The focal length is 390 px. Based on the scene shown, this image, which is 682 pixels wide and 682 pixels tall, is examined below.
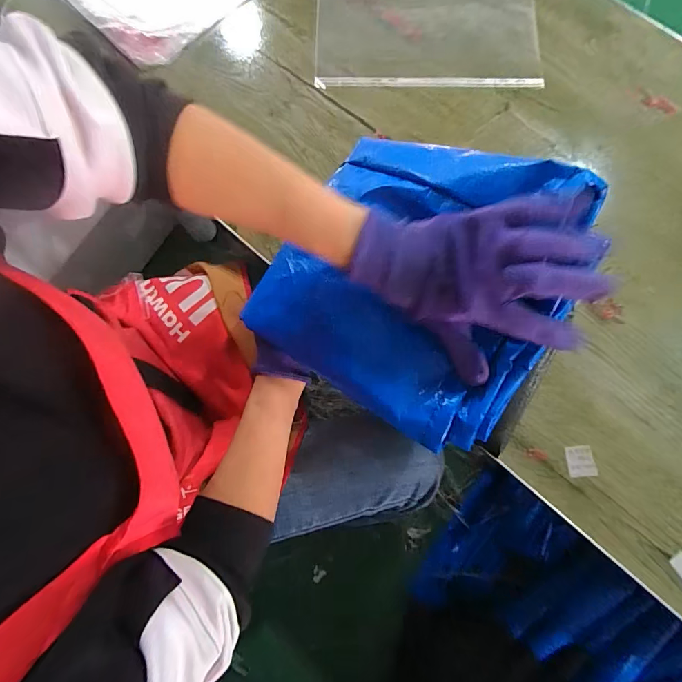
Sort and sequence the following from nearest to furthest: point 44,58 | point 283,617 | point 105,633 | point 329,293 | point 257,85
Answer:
1. point 105,633
2. point 44,58
3. point 329,293
4. point 257,85
5. point 283,617

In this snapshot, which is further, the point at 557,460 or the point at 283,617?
the point at 283,617

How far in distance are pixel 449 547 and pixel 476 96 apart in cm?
76.7

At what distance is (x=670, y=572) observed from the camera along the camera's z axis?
37.4 cm

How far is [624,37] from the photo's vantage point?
0.517 m

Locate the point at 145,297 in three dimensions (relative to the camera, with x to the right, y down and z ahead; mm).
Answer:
(-250, -56, 497)

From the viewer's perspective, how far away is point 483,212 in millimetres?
278

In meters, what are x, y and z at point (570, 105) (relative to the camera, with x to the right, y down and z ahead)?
(0.296, -0.304, 0.500)

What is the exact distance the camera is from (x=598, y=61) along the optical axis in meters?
0.516

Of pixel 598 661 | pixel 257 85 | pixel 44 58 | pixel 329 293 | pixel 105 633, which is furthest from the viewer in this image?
pixel 257 85

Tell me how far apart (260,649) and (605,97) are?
1.088 m

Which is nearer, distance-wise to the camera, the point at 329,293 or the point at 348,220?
the point at 348,220

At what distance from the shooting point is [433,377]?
0.330 meters

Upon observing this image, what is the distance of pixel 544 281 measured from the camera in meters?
0.259

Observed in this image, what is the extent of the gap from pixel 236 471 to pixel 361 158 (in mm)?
337

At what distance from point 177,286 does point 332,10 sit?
0.434 m

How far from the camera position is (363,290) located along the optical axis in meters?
0.360

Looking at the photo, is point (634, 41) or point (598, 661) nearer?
point (598, 661)

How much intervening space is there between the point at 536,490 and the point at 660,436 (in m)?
0.145

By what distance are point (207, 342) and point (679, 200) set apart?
0.601 m

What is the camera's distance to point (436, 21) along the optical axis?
522 millimetres

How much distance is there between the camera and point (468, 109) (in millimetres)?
497

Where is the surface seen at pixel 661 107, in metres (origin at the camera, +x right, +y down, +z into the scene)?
(0.410, -0.299, 0.496)
